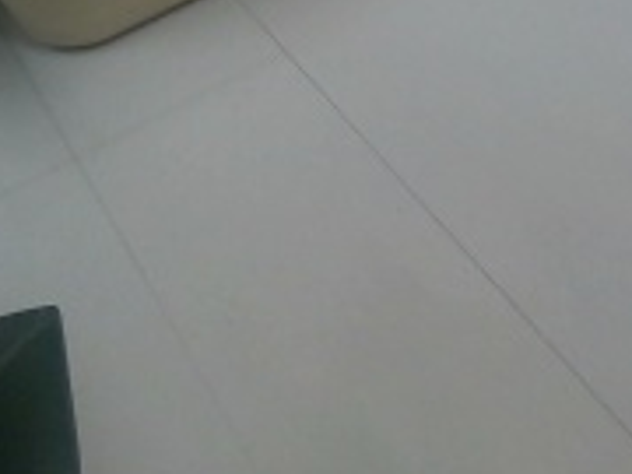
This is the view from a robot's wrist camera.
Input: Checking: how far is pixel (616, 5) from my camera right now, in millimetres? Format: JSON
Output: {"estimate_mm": 304}
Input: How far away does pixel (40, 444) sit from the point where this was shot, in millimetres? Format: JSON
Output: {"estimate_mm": 80}
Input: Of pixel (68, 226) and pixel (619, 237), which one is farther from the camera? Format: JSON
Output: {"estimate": "pixel (68, 226)"}
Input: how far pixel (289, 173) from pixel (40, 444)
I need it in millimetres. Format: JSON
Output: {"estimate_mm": 205}
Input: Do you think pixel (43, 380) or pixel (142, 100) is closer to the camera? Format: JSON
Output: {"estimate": "pixel (43, 380)"}
